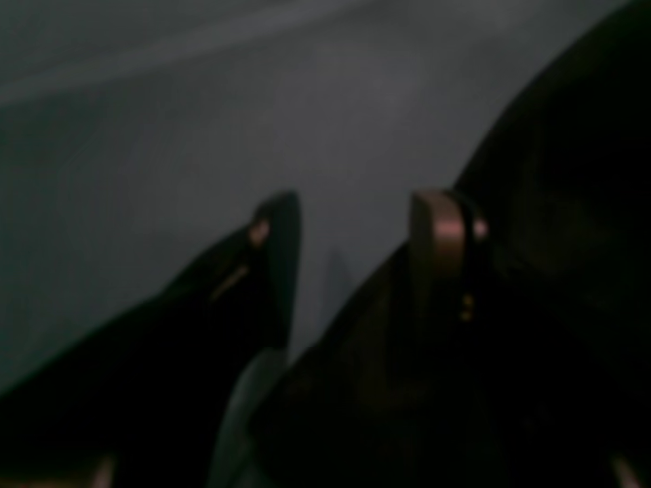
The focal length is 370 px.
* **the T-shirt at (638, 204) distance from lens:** 10.9 centimeters.
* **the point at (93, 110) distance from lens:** 14.7 centimeters.
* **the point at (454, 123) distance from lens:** 12.6 centimeters.
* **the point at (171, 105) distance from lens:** 14.3 centimeters.
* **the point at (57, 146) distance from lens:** 15.0 centimeters.
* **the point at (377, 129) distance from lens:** 13.1 centimeters.
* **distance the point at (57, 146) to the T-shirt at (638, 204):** 20.7 centimeters.
